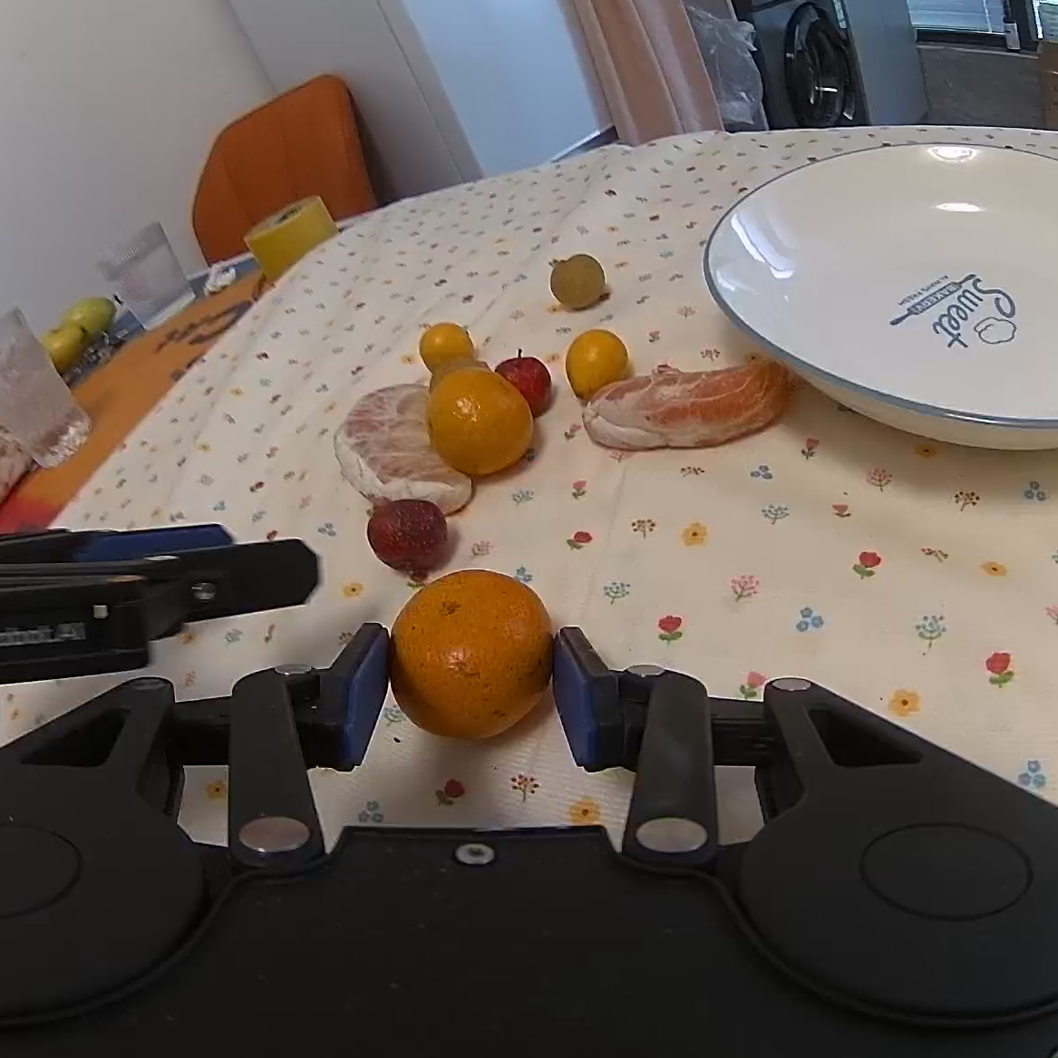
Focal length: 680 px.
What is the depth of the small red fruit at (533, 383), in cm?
27.2
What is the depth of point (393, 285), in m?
0.433
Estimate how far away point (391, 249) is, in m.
0.487
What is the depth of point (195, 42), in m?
1.083
